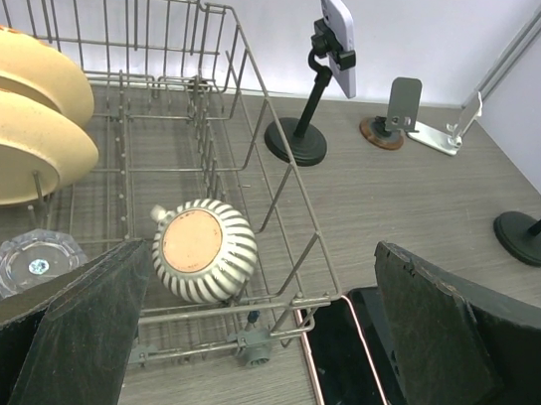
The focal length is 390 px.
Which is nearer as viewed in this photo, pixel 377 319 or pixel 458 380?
pixel 458 380

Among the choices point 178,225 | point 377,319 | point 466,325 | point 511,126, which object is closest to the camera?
point 466,325

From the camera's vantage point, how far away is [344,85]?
57.2 cm

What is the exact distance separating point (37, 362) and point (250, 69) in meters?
0.728

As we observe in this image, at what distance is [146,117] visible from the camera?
583 millimetres

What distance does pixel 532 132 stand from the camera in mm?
868

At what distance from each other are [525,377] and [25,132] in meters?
0.359

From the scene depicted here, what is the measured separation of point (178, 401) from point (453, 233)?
19.71 inches

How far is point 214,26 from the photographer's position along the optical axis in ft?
2.055

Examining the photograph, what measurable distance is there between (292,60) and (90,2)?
1.209 ft

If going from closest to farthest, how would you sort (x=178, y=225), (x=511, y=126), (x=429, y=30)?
(x=178, y=225) → (x=429, y=30) → (x=511, y=126)

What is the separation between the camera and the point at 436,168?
761mm

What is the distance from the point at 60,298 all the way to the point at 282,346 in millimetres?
389

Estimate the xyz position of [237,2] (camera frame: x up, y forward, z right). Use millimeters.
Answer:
(332, 641, -55)

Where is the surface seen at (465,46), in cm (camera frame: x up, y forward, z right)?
(34.6, 85.3, 43.1)

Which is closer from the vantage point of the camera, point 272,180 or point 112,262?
point 112,262

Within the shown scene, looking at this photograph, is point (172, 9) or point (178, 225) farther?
point (172, 9)

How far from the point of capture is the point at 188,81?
68.2 centimetres

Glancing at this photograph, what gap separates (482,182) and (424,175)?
0.141 m

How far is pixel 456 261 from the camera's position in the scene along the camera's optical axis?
610 millimetres

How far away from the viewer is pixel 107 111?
1.947ft

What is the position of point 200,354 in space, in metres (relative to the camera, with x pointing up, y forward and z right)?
(-0.163, 0.415, -0.075)

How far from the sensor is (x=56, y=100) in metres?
0.395
